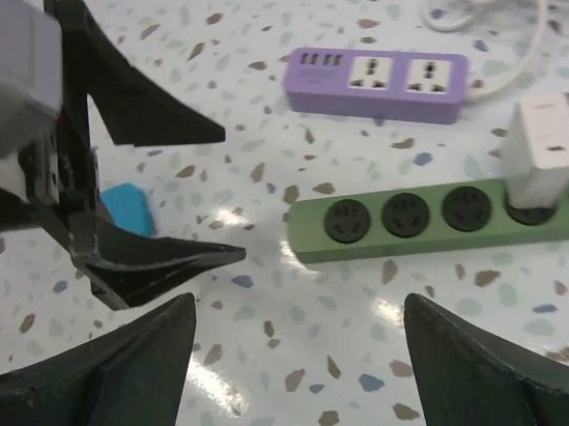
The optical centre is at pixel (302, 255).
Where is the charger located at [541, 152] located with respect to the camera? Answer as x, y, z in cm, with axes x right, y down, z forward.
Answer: (14.5, -6.2, 24.5)
